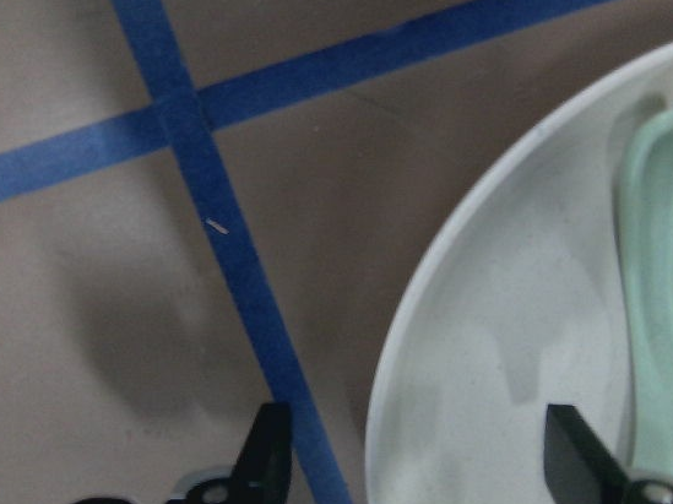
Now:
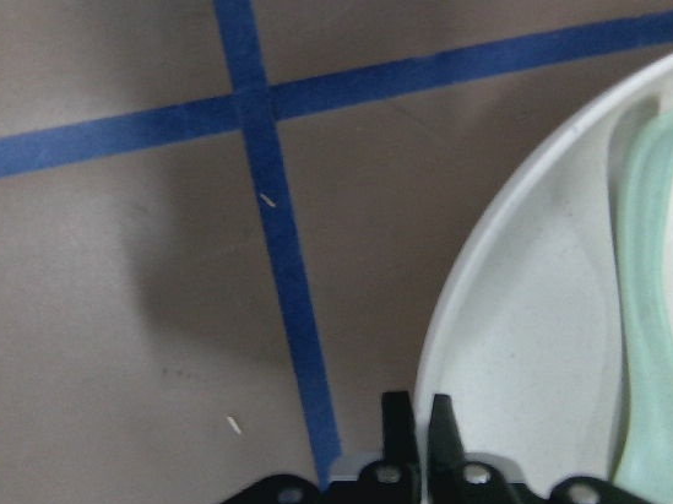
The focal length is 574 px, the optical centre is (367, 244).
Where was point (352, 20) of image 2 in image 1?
out of view
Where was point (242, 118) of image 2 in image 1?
[169, 133]
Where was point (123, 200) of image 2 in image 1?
[42, 247]
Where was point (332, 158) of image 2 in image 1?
[288, 168]
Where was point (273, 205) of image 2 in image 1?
[226, 231]
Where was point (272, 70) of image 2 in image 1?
[197, 70]
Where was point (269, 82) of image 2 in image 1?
[195, 86]
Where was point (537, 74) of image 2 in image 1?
[533, 33]
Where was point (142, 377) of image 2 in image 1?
[102, 440]
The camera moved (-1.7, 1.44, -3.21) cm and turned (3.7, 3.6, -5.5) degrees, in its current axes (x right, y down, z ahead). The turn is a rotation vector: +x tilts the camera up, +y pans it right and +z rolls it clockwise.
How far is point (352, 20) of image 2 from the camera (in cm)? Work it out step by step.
In image 1: out of view, so can't triangulate
Depth by eye ≈ 16.9 cm
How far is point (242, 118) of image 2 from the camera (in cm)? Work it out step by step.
In image 1: (169, 133)
Lens distortion: small
Without the rotation = (169, 133) rotated by (-3.7, -3.6, 5.5) degrees = (140, 149)
Disparity in x = 140 - 242 = -102 px
Pixels from centre = 140 - 367 = -227 px
Depth = (focal length · move right - pixels from centre · move ahead) / disparity = (574 · (-1.7) - (-227) · (-3.21)) / (-102) = (-975.8 - 728.67) / (-102) = -1704.47 / (-102) = 16.7 cm
